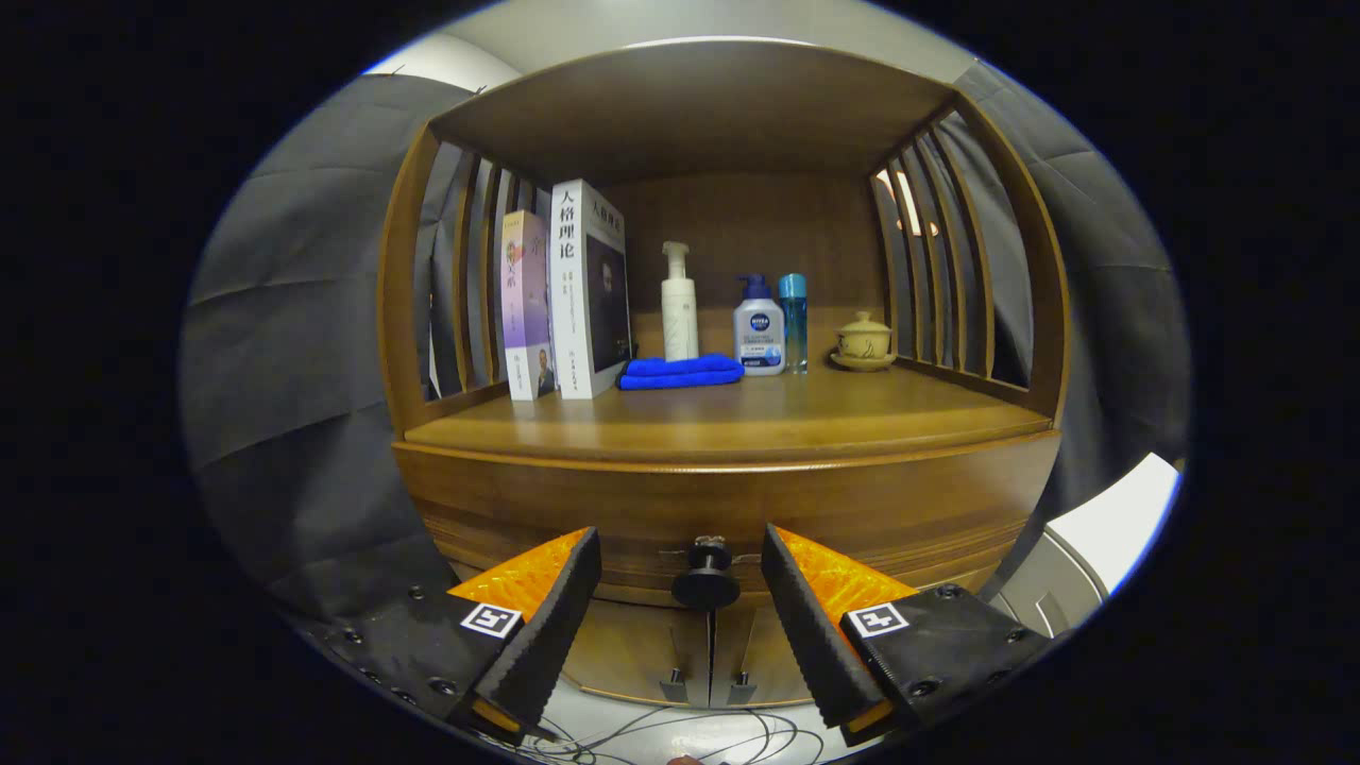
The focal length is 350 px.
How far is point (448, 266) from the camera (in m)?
0.629
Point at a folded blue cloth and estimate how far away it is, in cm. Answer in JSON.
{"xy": [680, 371], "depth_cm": 37.2}
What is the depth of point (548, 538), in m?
0.207
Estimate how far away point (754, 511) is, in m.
0.186
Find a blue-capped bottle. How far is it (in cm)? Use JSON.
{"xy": [759, 327], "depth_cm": 39.5}
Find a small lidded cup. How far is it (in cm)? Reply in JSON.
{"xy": [863, 341], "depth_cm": 38.8}
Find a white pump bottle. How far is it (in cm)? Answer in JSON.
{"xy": [679, 303], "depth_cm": 41.6}
